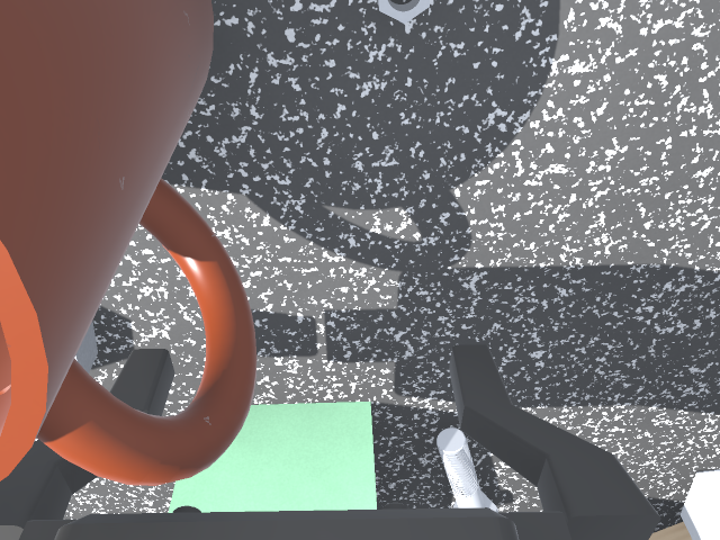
> How much more remote from the camera is the point at (x=709, y=336) than the mug at (x=45, y=237)? [cm] Leave out the unit.
12.7
> Judging from the image, how far is the bolt at (x=461, y=470) from the block at (x=290, y=462)? [cm] Leave out the unit.
6.0
> Need depth of the block at (x=290, y=462) from the camera. [cm] Leave out the unit.
17.1
> Give the depth of the bolt at (x=461, y=470) relative to the camera. [cm] Leave out the unit.
19.3
> Find the depth of the point at (x=641, y=161). [cm] Leave out the unit.
13.7
> Work out how far the point at (x=473, y=387) is from the camera's viewpoint. [cm] Leave out the unit.
13.5
> what depth is the point at (x=179, y=330) at
[cm] Leave out the unit.
16.6
> Say the depth of the point at (x=519, y=390). [cm] Leave out the unit.
18.7
